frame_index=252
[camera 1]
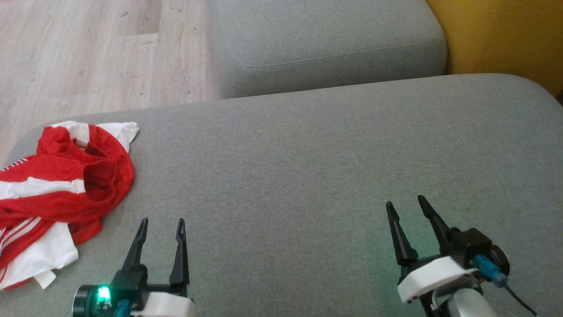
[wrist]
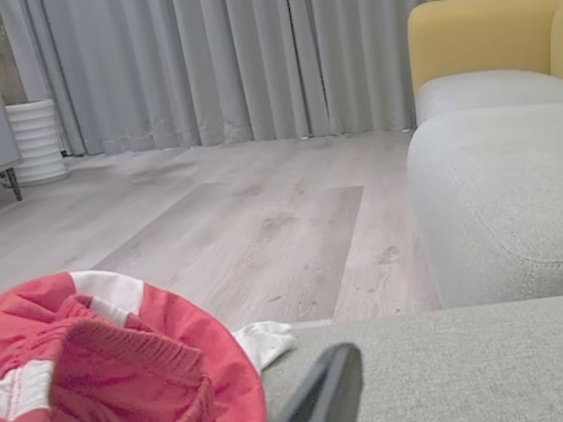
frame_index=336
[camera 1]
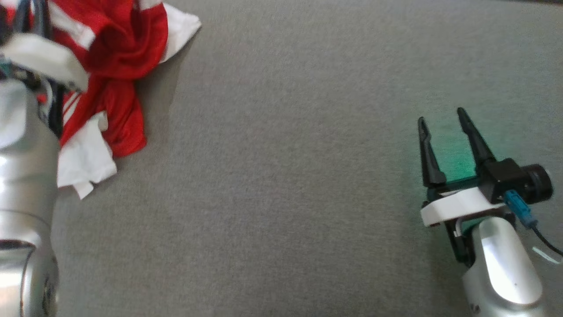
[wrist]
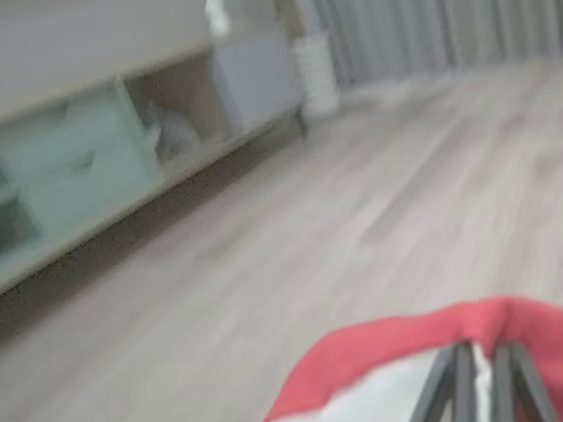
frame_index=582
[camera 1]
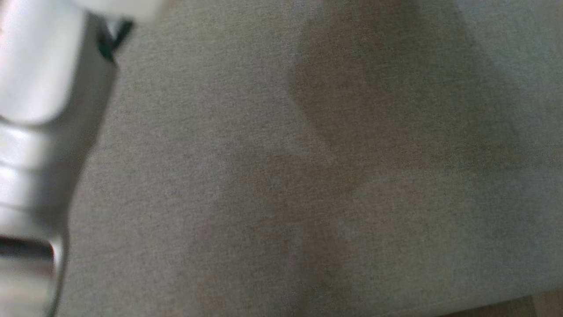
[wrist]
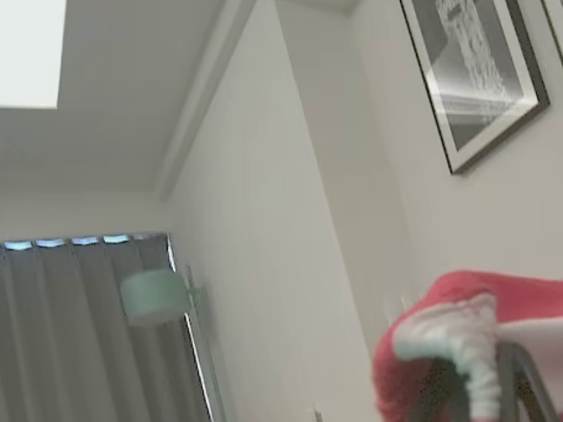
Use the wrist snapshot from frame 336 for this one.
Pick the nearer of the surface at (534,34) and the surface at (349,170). Going with the surface at (349,170).
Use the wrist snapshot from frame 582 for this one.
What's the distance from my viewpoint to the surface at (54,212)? About 3.76 m from the camera.
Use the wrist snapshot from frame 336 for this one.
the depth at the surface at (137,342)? The depth is 1.52 m.
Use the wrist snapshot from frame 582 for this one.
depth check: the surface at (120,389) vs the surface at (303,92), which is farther The surface at (120,389) is the more distant one.
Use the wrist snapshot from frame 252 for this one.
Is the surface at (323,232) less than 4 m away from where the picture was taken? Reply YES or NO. YES.
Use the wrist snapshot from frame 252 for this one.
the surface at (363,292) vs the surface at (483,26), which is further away The surface at (483,26) is farther.
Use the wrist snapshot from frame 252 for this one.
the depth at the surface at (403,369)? 0.34 m, roughly.
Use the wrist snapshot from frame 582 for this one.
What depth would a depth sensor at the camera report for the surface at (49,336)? Roughly 3.50 m from the viewpoint.
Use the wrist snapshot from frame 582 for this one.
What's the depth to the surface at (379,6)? The surface at (379,6) sits about 2.16 m away.
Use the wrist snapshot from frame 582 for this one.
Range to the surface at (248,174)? Approximately 2.64 m.
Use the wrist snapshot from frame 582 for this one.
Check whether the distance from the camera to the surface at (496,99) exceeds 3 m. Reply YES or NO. NO.
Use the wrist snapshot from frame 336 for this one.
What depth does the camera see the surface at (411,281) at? 1.33 m or so.
